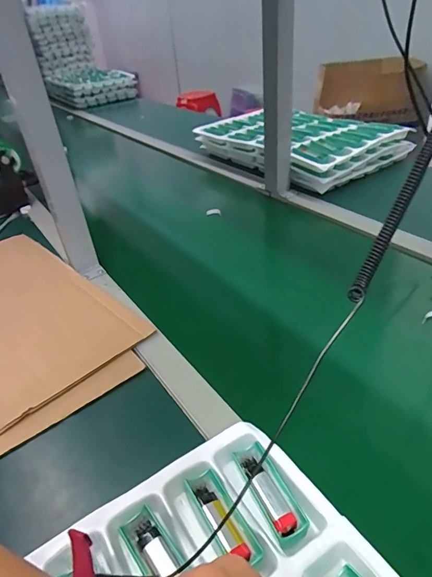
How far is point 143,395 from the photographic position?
17.22 inches

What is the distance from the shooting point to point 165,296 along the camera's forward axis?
1.27 metres

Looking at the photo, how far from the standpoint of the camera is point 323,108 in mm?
2043

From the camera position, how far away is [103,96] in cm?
171.4

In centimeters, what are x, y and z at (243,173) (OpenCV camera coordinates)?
(7.2, -30.1, 103.2)

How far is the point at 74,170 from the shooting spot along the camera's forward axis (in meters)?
2.11

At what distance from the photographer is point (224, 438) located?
1.189 feet

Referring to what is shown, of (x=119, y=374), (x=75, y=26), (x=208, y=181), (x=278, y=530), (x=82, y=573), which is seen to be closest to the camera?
(x=82, y=573)

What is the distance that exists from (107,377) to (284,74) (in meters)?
0.60

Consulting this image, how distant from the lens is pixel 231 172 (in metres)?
1.07

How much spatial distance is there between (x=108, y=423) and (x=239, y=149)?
75.4 centimetres

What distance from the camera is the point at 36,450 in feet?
1.29

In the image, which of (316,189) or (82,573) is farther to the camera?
(316,189)

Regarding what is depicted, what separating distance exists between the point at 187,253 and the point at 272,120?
1.965 ft

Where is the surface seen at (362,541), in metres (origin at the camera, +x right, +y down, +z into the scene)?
(0.106, 0.181, 0.284)

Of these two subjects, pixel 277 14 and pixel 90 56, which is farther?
pixel 90 56

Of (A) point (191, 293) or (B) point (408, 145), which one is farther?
(A) point (191, 293)

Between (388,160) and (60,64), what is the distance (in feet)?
5.69

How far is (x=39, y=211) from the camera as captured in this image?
89.7 centimetres

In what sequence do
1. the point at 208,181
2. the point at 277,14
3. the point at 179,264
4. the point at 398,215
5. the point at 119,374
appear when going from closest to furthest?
the point at 398,215, the point at 119,374, the point at 277,14, the point at 208,181, the point at 179,264

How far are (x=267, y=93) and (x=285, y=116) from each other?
55 mm

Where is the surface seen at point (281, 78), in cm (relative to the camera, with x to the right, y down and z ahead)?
(11.8, -37.8, 71.0)

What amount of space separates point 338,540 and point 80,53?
2224mm
